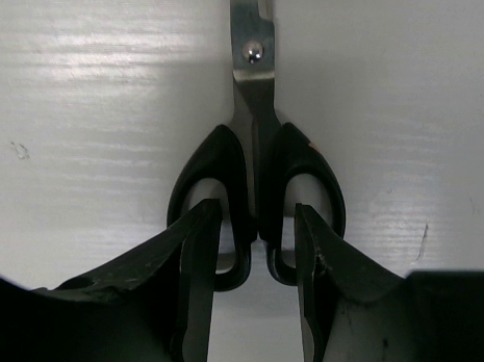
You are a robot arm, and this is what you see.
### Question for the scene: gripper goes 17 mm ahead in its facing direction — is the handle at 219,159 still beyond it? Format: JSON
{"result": false}

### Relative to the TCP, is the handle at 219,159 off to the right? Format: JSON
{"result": false}

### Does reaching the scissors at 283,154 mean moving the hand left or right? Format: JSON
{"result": "right"}

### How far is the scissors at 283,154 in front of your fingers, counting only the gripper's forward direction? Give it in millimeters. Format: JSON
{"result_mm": 10}

